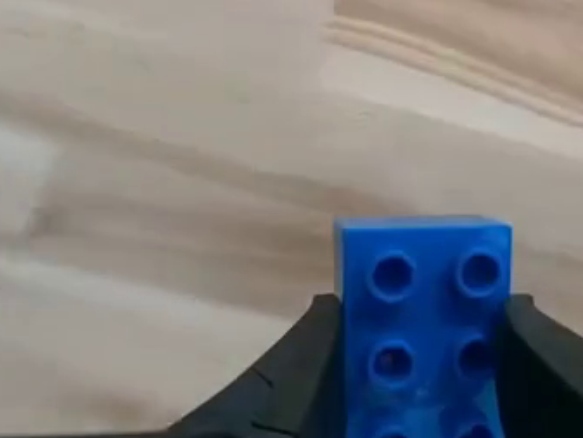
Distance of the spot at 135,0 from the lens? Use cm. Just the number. 21.9
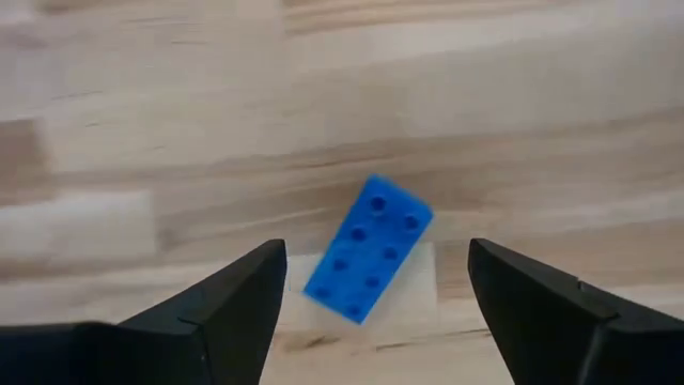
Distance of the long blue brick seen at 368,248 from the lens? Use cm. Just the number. 16.2
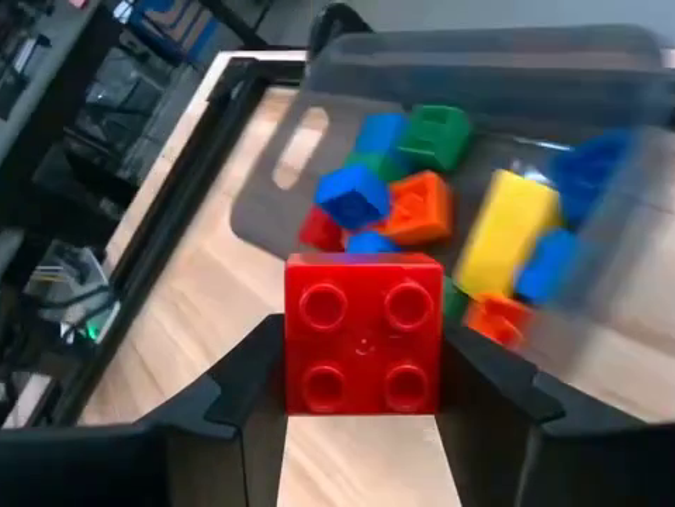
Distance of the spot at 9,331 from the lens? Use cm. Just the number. 43.2
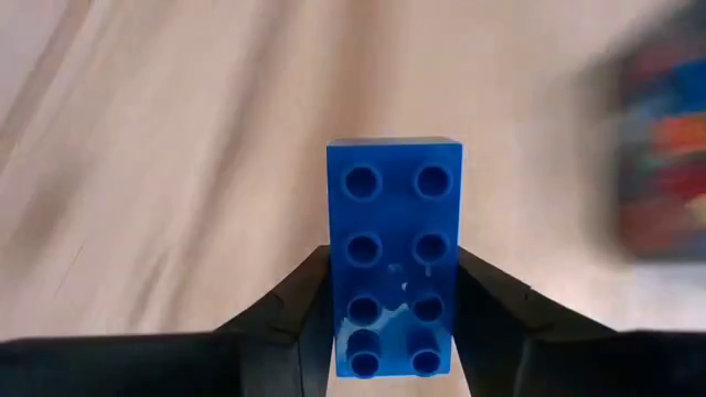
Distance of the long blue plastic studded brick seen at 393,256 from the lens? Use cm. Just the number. 8.4
